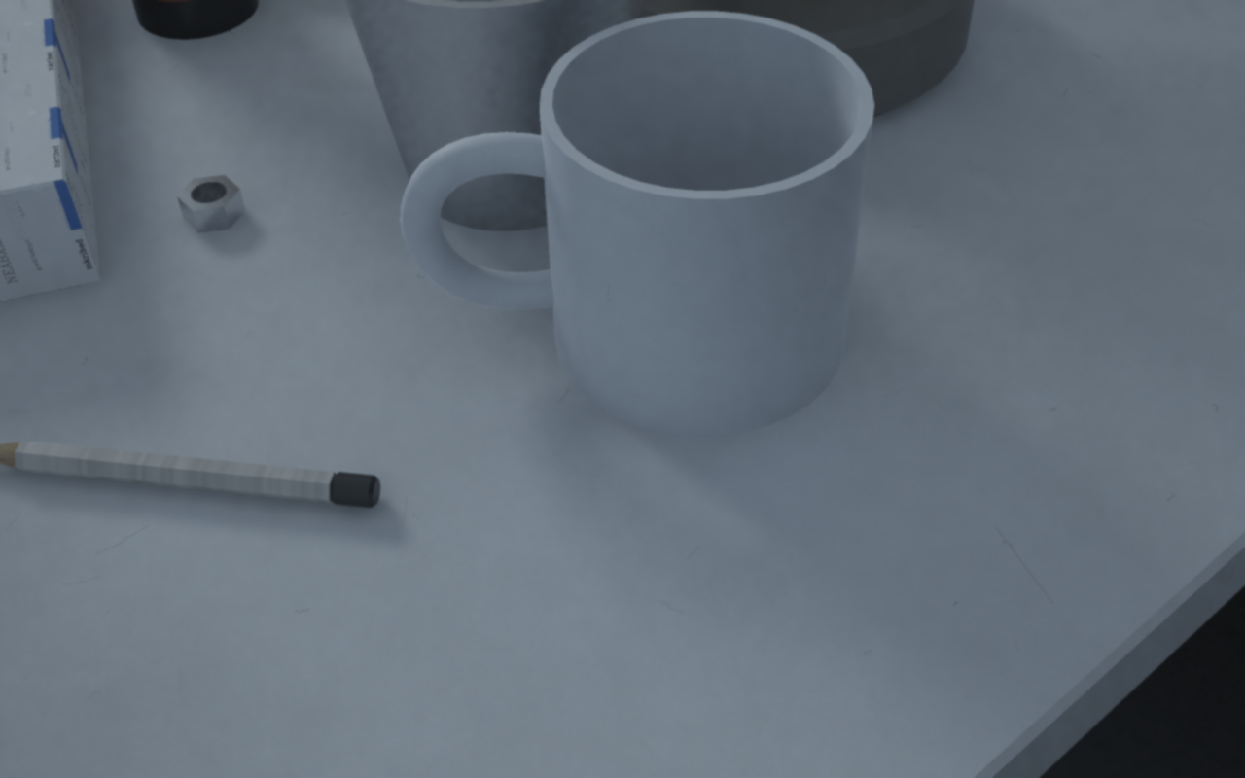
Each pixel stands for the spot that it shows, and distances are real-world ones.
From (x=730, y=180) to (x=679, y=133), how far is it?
0.069 feet

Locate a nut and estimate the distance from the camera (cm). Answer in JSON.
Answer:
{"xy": [211, 203], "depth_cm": 43.0}

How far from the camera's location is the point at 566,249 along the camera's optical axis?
0.354 m

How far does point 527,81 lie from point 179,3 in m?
0.179

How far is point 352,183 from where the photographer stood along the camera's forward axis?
1.479 feet

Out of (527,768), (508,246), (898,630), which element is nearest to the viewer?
(527,768)

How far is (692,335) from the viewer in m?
0.348

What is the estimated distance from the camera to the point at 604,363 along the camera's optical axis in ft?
1.203

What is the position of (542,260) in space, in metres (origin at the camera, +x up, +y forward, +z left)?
(0.037, 0.423, 0.023)

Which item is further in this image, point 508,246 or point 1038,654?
point 508,246

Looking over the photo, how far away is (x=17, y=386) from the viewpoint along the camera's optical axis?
1.276ft

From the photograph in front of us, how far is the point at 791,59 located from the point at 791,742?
0.171 meters

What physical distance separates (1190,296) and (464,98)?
208 mm

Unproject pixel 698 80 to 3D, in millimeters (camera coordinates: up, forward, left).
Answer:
(82, 386, -20)

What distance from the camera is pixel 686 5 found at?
17.93 inches

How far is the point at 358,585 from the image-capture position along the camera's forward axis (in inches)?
13.37

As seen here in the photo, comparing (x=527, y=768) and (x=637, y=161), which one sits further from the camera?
(x=637, y=161)

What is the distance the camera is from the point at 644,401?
1.206 ft
